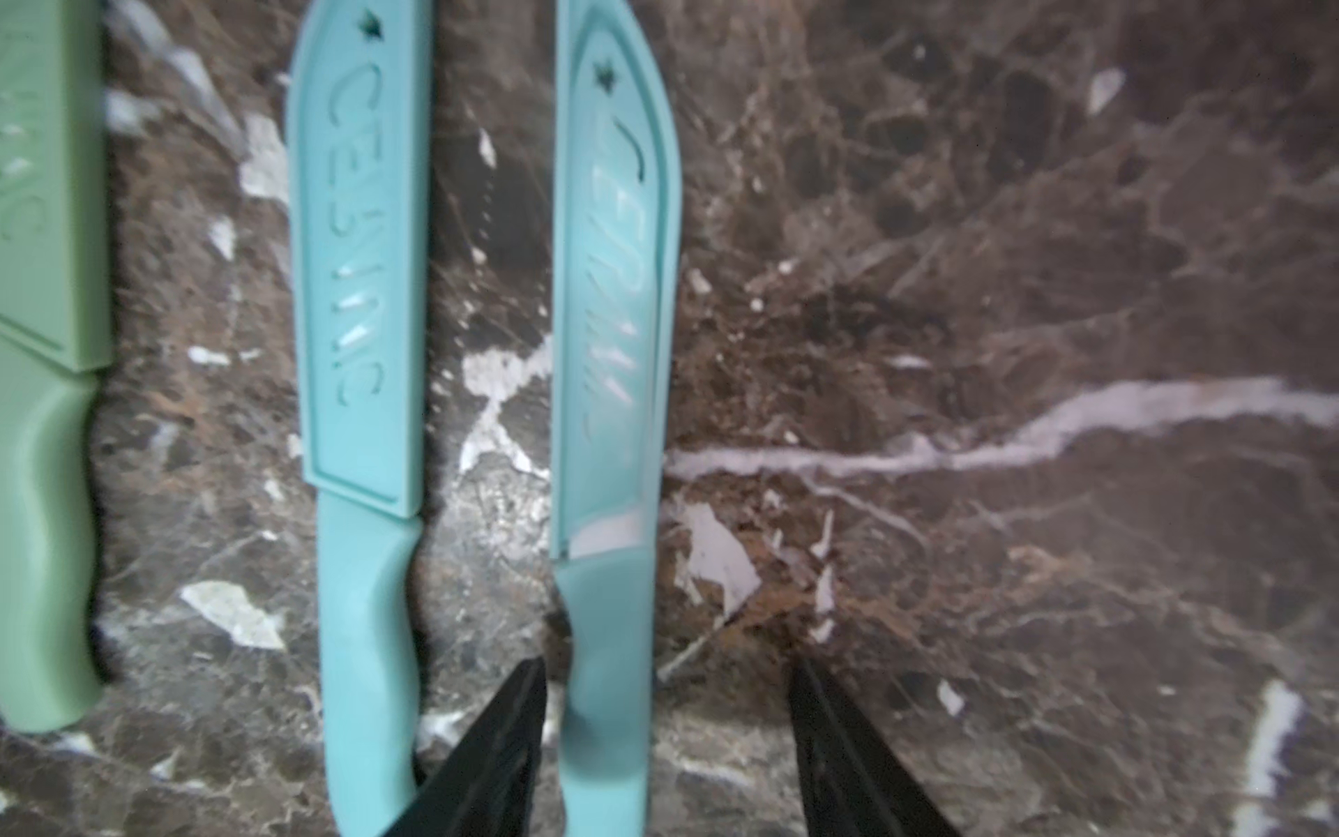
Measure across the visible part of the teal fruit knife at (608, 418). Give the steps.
Actual size ≈ 2.0 cm
Endpoints: (553, 418), (665, 419)
Apparent size = sqrt((665 - 553)^2 + (419 - 418)^2) = 112 px
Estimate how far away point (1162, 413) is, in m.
0.078
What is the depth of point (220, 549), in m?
0.101
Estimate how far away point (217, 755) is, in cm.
11.7
